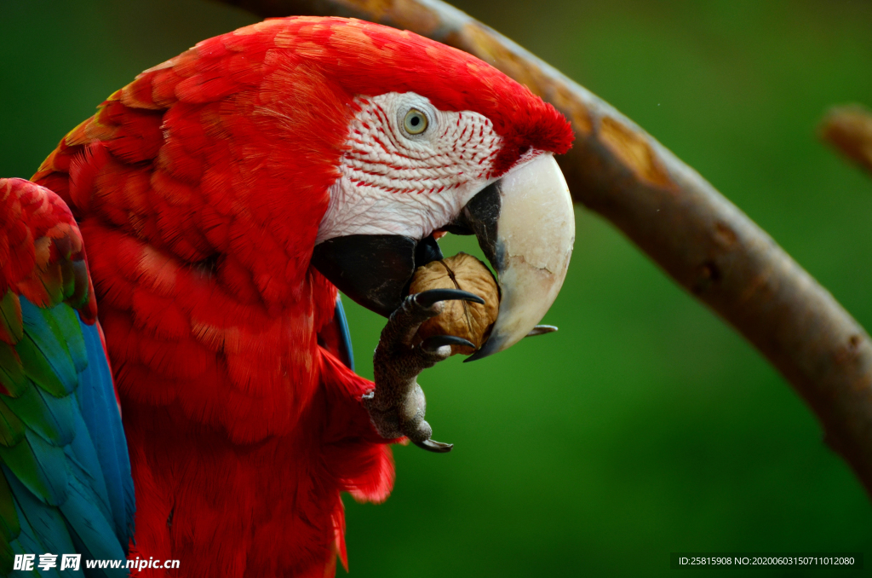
1. How far does the camera sit from the walnut (meters)? Digits only.
0.373
2. How far does the camera sit from the spot at <557, 218> (meters)? Digits only.
0.374
3. How far does the camera sit from the spot at <349, 175> (meters)? Digits only.
0.374
4. How far does the camera sit from the spot at <577, 160> (meters)? Digits only.
0.500
5. How far does the camera sit from the spot at <134, 210> (meters)? Digits only.
0.363
6. Please estimate how far the spot at <557, 218> lies from the spot at <134, 210>. (in meters) Digits only.
0.149
7. How much is the distance from the walnut at <460, 310> to the spot at <349, 175> (meters)? Digits only.
0.063
